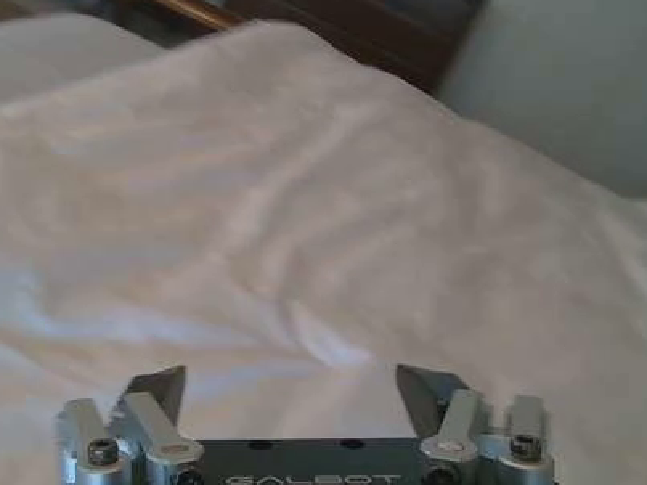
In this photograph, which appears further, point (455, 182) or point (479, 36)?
point (479, 36)

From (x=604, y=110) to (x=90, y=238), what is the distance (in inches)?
136.51

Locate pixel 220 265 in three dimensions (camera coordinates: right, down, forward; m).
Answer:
(-0.090, 0.020, 0.548)

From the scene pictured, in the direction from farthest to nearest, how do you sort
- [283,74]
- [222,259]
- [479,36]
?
[479,36] > [283,74] > [222,259]

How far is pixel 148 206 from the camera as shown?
0.575 metres

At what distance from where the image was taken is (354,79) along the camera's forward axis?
1.392 meters

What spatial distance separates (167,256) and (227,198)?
0.512ft

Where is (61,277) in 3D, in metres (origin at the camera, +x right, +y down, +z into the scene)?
(-0.187, 0.025, 0.437)

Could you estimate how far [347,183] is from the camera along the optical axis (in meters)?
0.845

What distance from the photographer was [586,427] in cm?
61.0

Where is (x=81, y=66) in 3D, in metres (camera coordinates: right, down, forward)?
(-0.505, -0.368, 1.278)

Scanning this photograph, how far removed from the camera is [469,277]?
0.766 metres

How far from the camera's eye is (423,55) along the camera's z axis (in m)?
3.052

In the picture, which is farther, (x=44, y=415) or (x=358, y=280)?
(x=358, y=280)

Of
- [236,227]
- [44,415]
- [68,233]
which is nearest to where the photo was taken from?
[44,415]

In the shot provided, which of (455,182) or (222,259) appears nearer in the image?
(222,259)

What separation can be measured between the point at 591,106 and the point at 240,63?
283.6 centimetres

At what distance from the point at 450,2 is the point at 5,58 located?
7.465 feet

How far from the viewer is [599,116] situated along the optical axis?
11.393 ft

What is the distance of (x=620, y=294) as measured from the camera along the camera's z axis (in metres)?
0.967

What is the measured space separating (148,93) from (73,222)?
33.8 cm

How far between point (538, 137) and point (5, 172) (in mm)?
3424

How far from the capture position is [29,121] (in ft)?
1.886
